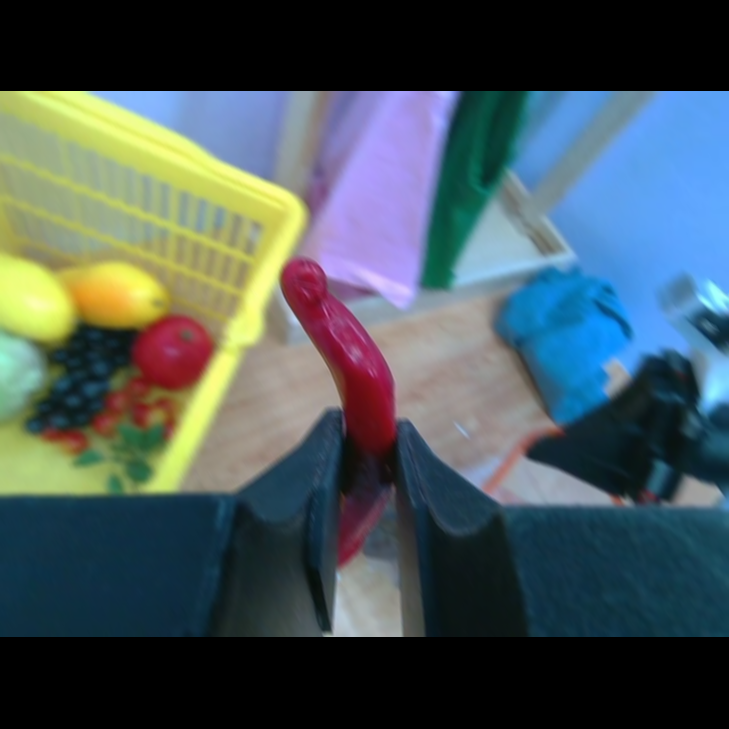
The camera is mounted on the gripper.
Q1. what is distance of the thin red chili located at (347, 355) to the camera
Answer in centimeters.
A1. 11.4 cm

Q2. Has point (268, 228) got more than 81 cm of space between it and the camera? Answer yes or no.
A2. No

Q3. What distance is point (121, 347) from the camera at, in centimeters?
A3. 47.1 cm

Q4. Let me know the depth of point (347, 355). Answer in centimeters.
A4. 11.4 cm

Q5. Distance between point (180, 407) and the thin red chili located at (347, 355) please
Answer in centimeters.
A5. 42.4 cm

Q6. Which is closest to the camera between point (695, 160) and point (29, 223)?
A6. Point (29, 223)

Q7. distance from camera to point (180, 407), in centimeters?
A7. 48.3 cm

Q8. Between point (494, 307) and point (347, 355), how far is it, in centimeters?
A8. 67.4 cm

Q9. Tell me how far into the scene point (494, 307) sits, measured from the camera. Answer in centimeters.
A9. 74.5 cm

